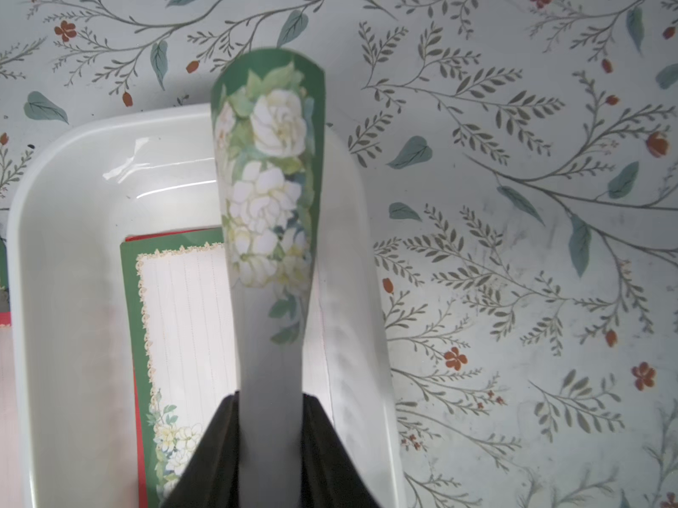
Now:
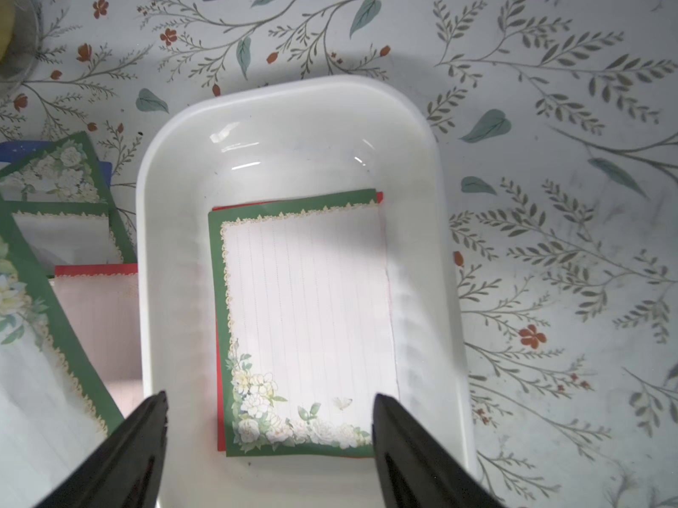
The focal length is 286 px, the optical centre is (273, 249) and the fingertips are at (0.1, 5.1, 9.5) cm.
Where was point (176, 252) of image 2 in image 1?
[78, 295]
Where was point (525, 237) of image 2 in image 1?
[446, 262]
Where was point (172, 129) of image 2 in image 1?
[58, 152]
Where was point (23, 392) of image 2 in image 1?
out of view
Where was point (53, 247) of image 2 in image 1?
out of view
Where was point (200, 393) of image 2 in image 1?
[116, 457]
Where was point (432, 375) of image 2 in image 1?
[362, 410]
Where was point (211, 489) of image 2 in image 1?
out of view
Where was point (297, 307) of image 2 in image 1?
[227, 348]
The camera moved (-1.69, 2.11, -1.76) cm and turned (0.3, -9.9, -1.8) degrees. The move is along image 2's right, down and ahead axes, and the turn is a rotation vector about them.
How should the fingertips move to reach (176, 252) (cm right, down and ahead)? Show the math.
In image 1: (78, 295)
Lens distortion: small
With the camera's turn undone = (78, 295) rotated by (-0.3, 9.9, 1.8) degrees = (142, 287)
Parallax in y = 287 - 252 = 35 px
Pixels from centre = 287 - 249 = 38 px
Depth = (focal length * move down - pixels from centre * move ahead) / parallax = (286 * 2.11 - 38 * (-1.76)) / 35 = (603.46 - (-66.88)) / 35 = 670.34 / 35 = 19.2 cm
Right of the camera = (x - centre x) * depth / focal length = (176 - 273) * 19.2 / 286 = -6.5 cm
Down from the camera = (y - centre y) * depth / focal length = (252 - 249) * 19.2 / 286 = 0.2 cm
Offset = (right, down, depth) - fingertips = (-6.5, 0.2, 19.2) - (0.1, 5.1, 9.5) = (-6.6, -4.9, 9.7) cm
Between the fingers? no
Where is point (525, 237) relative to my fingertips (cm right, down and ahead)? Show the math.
In image 1: (446, 262)
Lens distortion: small
With the camera's turn undone = (446, 262) rotated by (-0.3, 9.9, 1.8) degrees = (522, 272)
Parallax in y = 272 - 237 = 35 px
Pixels from centre = 272 - 249 = 23 px
Depth = (focal length * move down - pixels from centre * move ahead) / parallax = (286 * 2.11 - 23 * (-1.76)) / 35 = (603.46 - (-40.48)) / 35 = 643.94 / 35 = 18.4 cm
Right of the camera = (x - centre x) * depth / focal length = (525 - 273) * 18.4 / 286 = 16.2 cm
Down from the camera = (y - centre y) * depth / focal length = (237 - 249) * 18.4 / 286 = -0.8 cm
Offset = (right, down, depth) - fingertips = (16.2, -0.8, 18.4) - (0.1, 5.1, 9.5) = (16.1, -5.9, 8.9) cm
Between the fingers? no
